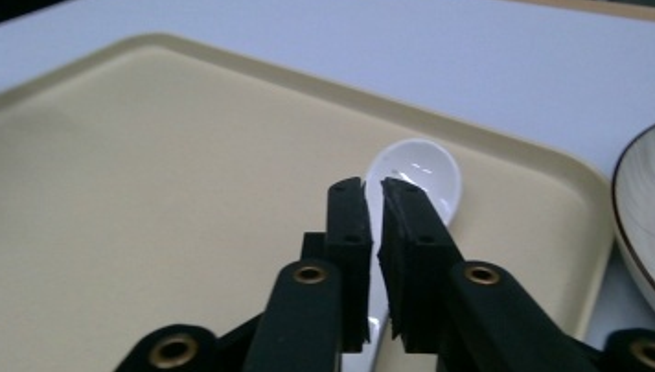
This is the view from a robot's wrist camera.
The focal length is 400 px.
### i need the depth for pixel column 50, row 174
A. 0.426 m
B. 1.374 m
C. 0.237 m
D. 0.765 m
C

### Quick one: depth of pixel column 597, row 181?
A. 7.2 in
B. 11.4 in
A

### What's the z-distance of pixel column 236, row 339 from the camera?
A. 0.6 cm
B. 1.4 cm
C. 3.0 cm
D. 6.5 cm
D

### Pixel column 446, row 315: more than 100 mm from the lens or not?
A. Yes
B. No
B

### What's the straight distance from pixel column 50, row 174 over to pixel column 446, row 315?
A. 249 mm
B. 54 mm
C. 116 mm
A

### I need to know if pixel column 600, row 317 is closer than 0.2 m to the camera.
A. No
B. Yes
B

